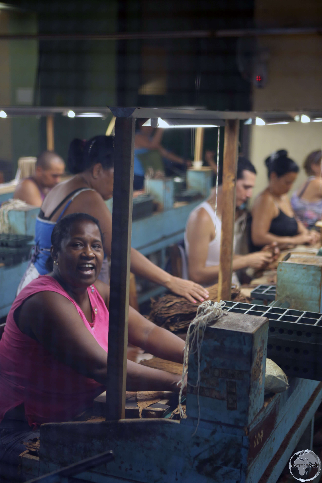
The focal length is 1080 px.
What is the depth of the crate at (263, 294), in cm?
416.7
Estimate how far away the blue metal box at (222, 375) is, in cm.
323.1
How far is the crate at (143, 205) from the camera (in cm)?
563.2
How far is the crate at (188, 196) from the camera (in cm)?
727.0
